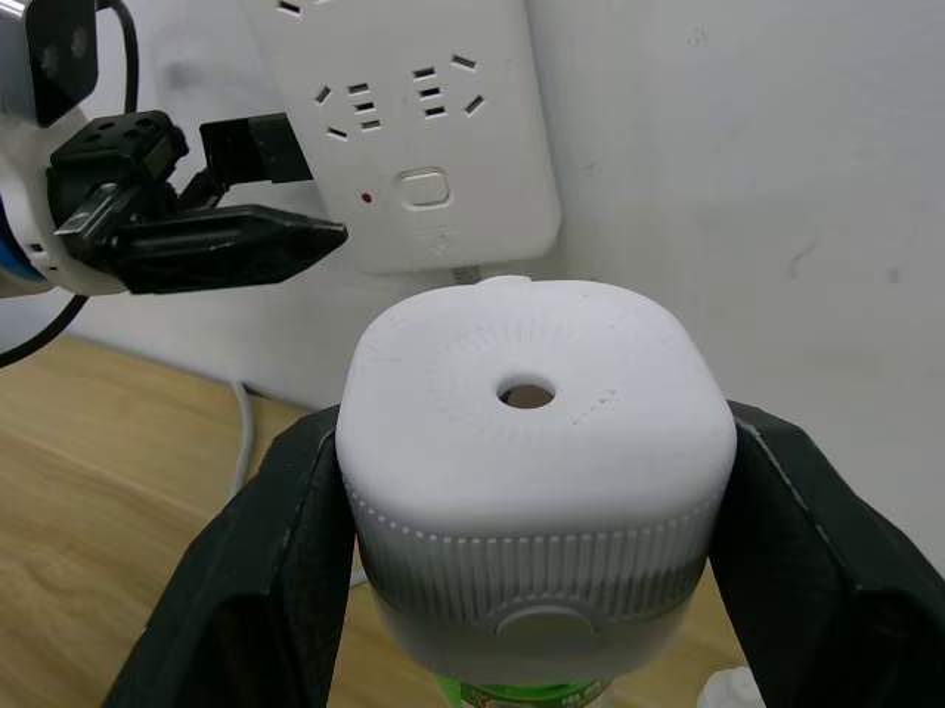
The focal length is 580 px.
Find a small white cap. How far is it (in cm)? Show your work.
Position in the image: (536, 537)
Endpoints: (346, 482), (725, 482)
Apparent size = 725 - 346 = 379 px
Actual size ~ 4.7 cm
Distance from the camera = focal length * actual size / apparent size = 580 * 4.7 / 379 = 7.2 cm
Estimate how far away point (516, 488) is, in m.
0.067
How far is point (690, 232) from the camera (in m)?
0.222
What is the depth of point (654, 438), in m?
0.072
